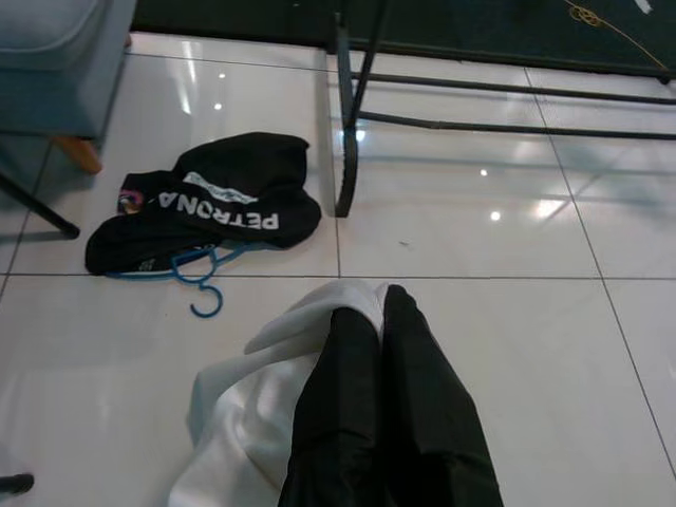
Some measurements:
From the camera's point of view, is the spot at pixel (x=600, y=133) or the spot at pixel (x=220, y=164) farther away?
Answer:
spot at pixel (x=600, y=133)
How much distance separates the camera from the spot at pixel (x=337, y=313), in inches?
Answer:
3.5
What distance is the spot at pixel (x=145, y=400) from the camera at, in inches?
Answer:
24.8
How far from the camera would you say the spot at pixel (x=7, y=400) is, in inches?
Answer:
23.6
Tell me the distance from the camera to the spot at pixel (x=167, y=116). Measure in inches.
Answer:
33.8
